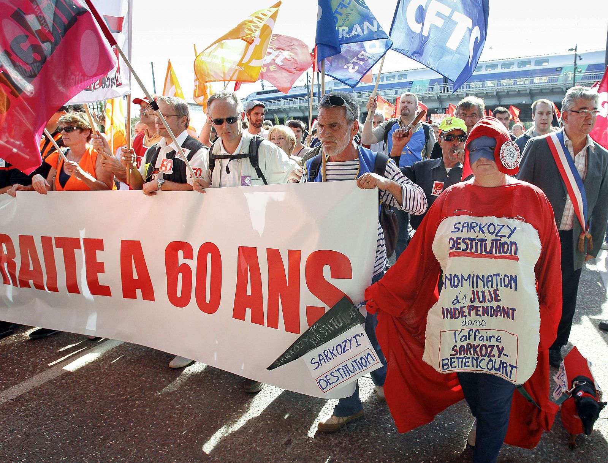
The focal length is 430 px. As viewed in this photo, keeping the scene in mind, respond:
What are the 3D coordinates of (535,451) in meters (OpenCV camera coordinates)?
(1.23, 1.17, 2.29)

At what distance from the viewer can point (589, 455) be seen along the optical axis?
2.25m

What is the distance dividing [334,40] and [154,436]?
122 inches

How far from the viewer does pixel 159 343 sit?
10.5 ft

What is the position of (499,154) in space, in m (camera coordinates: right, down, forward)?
(0.85, -0.34, 1.88)

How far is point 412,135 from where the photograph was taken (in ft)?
15.9

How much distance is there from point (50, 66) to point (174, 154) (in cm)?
99

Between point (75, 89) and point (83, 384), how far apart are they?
2052 millimetres

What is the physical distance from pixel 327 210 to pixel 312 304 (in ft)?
1.78

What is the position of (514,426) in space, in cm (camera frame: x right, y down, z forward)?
(108, 100, 220)

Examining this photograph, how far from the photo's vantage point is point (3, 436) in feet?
8.30

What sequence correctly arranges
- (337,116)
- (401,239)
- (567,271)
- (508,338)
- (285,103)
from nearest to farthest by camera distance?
(508,338) < (337,116) < (567,271) < (401,239) < (285,103)

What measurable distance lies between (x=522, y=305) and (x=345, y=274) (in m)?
0.88

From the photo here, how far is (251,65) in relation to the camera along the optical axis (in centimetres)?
531

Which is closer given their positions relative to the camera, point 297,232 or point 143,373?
point 297,232

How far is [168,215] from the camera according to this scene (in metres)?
3.12

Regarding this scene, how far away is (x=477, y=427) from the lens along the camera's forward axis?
2.05 metres

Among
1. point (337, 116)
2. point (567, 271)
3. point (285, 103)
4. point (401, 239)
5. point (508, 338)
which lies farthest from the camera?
point (285, 103)

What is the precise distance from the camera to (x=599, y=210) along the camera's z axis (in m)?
3.28

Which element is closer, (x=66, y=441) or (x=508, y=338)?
(x=508, y=338)

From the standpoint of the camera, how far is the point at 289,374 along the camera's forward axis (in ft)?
8.36

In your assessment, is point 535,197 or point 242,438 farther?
point 242,438

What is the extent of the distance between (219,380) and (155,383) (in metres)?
0.46
